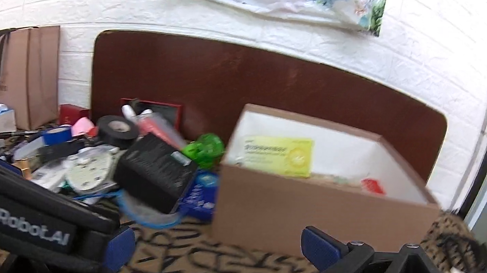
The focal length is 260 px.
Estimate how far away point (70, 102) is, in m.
0.584
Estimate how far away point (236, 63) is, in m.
0.476
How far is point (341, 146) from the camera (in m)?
0.493
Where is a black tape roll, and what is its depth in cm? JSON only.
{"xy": [118, 131], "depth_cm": 40.2}
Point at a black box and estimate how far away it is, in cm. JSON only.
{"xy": [157, 172], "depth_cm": 34.3}
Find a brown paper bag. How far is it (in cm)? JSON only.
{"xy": [19, 74], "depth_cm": 43.6}
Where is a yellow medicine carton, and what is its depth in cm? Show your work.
Pixel: (278, 155)
Opposite edges: (244, 151), (312, 158)
Size in pixels = √((312 − 244)² + (158 − 151)²) = 68 px
Real size ≈ 11.8 cm
Distance = focal length × real size / size in pixels = 260 × 11.8 / 68 = 45.1 cm
